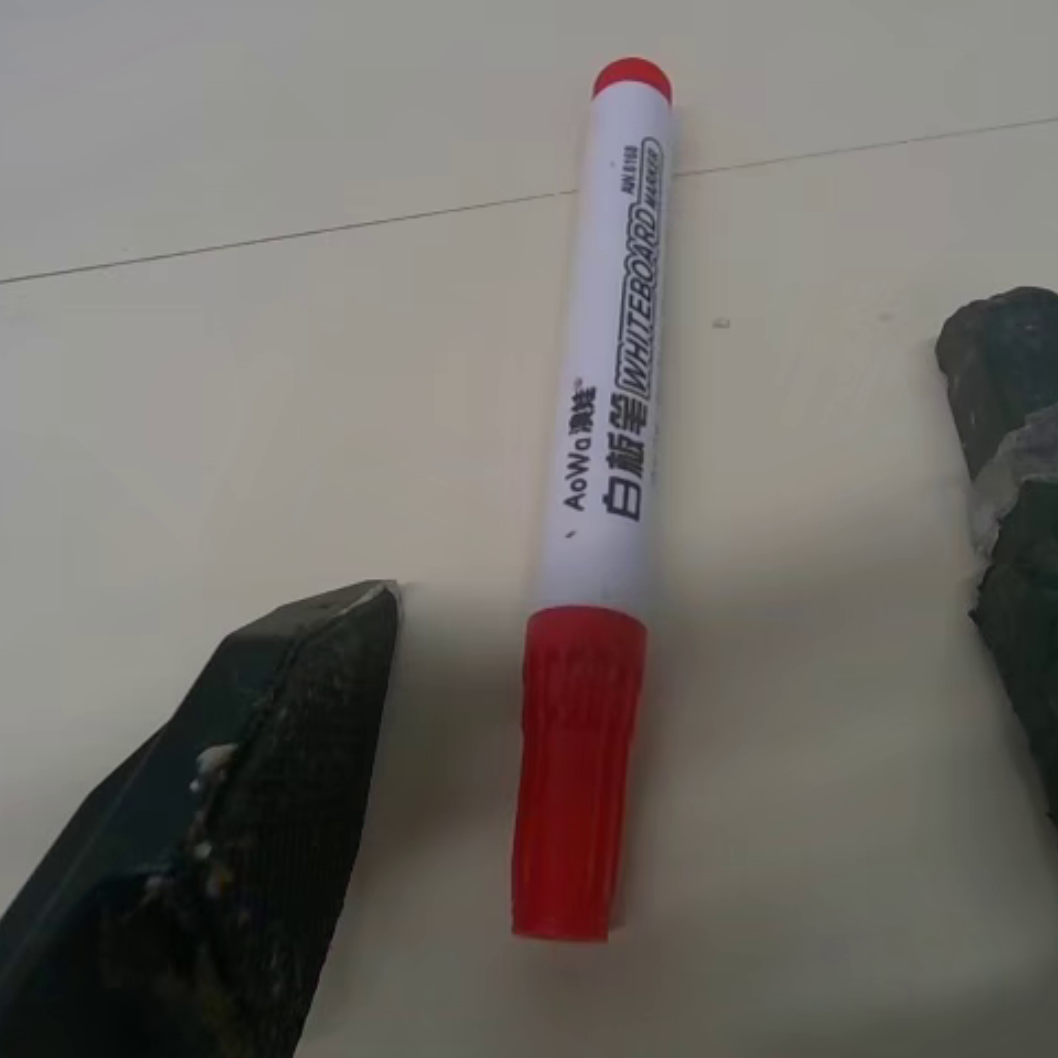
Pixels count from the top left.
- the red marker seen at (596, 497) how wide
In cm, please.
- I'd put it at 1.2 cm.
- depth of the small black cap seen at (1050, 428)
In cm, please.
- Around 9.5 cm.
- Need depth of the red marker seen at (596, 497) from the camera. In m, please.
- Close to 0.100 m.
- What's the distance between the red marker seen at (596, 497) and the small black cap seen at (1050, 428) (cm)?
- Approximately 5.1 cm.
